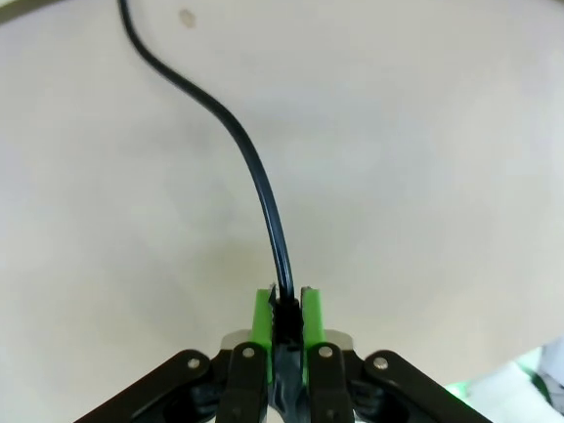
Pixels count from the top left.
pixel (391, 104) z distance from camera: 252 millimetres.
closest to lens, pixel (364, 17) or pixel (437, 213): Pixel (364, 17).
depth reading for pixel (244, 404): 79 millimetres.
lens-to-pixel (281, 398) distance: 135 millimetres.
